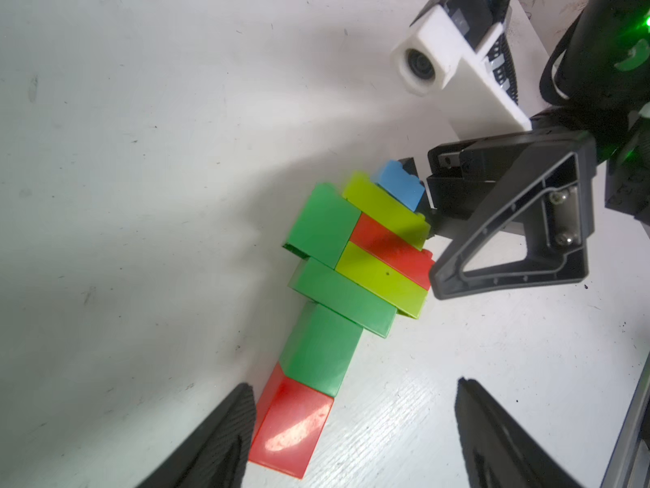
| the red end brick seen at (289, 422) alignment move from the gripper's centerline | left by 37mm, then down by 59mm |
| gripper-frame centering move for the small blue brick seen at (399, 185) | right by 27mm, then up by 35mm |
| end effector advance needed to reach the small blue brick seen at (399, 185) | 119mm |
